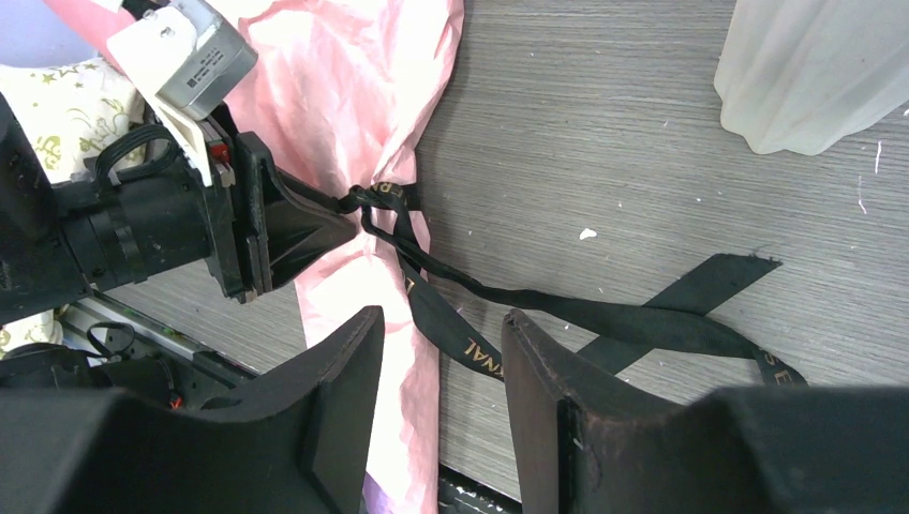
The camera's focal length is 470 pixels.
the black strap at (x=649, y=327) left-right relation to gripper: Right
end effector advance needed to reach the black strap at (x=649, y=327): 2.8 inches
